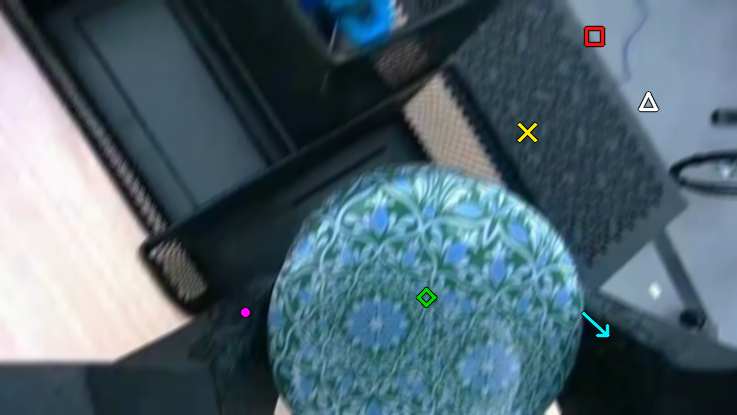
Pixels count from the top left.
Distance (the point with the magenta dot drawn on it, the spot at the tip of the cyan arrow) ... 7 cm.
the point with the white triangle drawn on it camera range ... 130 cm.
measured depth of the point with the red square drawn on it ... 126 cm.
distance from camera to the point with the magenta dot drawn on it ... 7 cm.
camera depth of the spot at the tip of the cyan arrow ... 7 cm.
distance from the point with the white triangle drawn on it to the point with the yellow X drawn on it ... 109 cm.
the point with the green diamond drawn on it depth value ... 7 cm.
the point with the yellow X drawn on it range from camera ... 53 cm.
